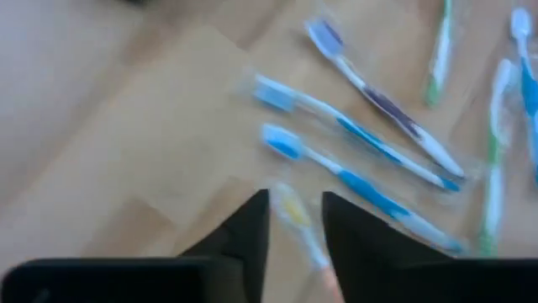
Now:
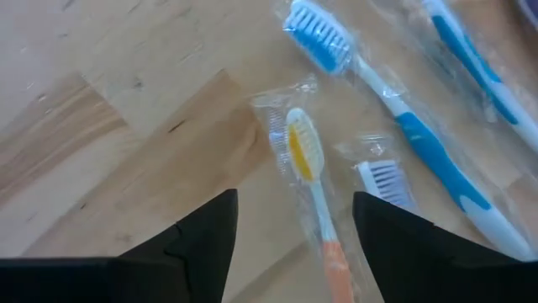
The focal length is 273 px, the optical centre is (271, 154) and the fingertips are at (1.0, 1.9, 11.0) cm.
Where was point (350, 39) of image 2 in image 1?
[298, 138]
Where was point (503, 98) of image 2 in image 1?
[389, 152]
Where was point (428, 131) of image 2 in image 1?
[358, 178]
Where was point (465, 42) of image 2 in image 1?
[357, 128]
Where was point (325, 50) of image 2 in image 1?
[290, 148]
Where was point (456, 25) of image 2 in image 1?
[350, 121]
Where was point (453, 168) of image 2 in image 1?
[381, 196]
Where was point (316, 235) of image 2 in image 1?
[314, 263]
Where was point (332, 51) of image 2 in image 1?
[293, 148]
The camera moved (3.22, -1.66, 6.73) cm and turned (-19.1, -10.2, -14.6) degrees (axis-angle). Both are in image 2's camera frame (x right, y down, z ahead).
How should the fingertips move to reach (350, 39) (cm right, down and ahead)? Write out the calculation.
Match in image 1: (298, 138)
Lens distortion: small
Corrected for the turn = (298, 138) rotated by (19.1, 10.2, 14.6) degrees = (369, 55)
Shift in x = 369 - 350 = 19 px
Pixels from centre = 369 - 271 = 98 px
Depth = (focal length · move right - pixels from centre · move ahead) / shift = (273 · 3.22 - 98 · 6.73) / 19 = (879.06 - 659.54) / 19 = 219.52 / 19 = 11.6 cm
Right of the camera = (x - centre x) · depth / focal length = (350 - 271) · 11.6 / 273 = 3.4 cm
Down from the camera = (y - centre y) · depth / focal length = (39 - 154) · 11.6 / 273 = -4.9 cm
Offset = (right, down, depth) - fingertips = (3.4, -4.9, 11.6) - (1.0, 1.9, 11.0) = (2.4, -6.8, 0.6) cm
Between the fingers? no
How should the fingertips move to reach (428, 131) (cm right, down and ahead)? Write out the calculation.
Match in image 1: (358, 178)
Lens distortion: small
Corrected for the turn = (358, 178) rotated by (19.1, 10.2, 14.6) degrees = (419, 115)
Shift in y = 115 - 131 = -16 px
Pixels from centre = 115 - 154 = -39 px
Depth = (focal length · move down - pixels from centre · move ahead) / shift = (273 · (-1.66) - (-39) · 6.73) / (-16) = (-453.18 - (-262.47)) / (-16) = -190.71 / (-16) = 11.9 cm
Right of the camera = (x - centre x) · depth / focal length = (428 - 271) · 11.9 / 273 = 6.8 cm
Down from the camera = (y - centre y) · depth / focal length = (131 - 154) · 11.9 / 273 = -1.0 cm
Offset = (right, down, depth) - fingertips = (6.8, -1.0, 11.9) - (1.0, 1.9, 11.0) = (5.8, -2.9, 0.9) cm
Between the fingers? no
